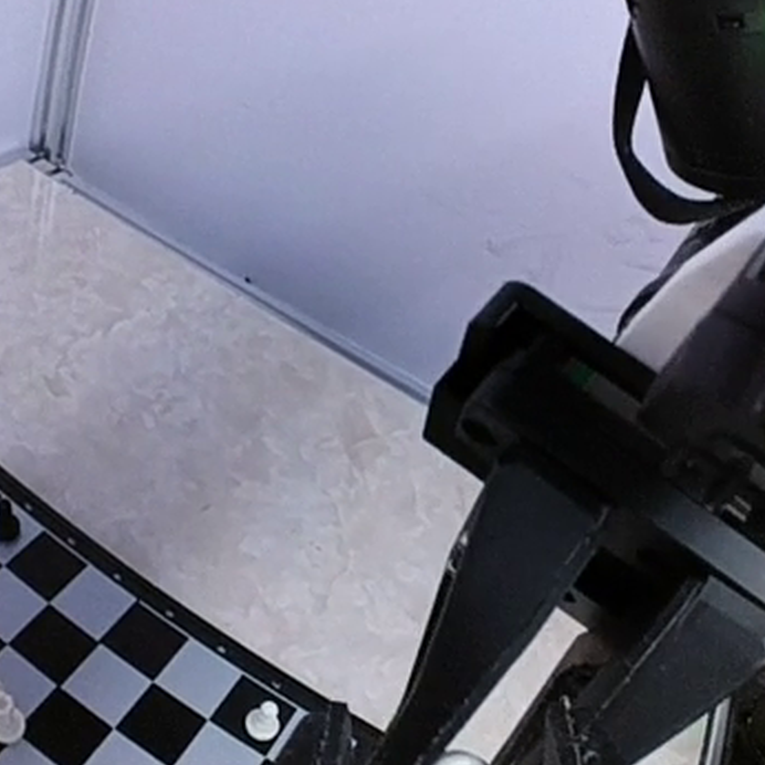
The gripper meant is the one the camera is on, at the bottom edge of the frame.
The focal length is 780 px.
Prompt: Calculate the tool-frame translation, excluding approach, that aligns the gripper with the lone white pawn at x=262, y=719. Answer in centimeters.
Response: 8.2 cm to the left, 20.9 cm down

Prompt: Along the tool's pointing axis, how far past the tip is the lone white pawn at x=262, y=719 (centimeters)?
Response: around 16.0 cm

